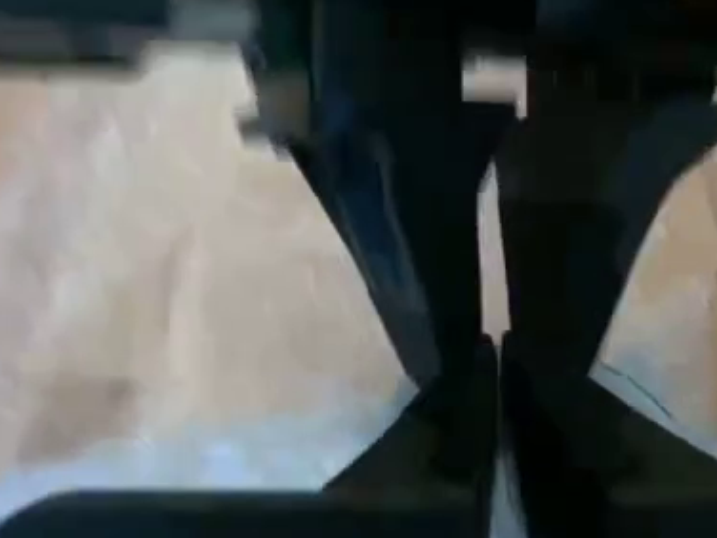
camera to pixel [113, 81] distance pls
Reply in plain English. Pixel [113, 81] is at a depth of 316 mm.
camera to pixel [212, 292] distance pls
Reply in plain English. Pixel [212, 292] is at a depth of 261 mm.
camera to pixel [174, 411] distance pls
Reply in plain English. Pixel [174, 411] is at a depth of 234 mm.
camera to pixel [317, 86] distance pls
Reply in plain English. Pixel [317, 86] is at a depth of 102 mm.
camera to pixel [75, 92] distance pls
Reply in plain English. Pixel [75, 92] is at a depth of 310 mm.
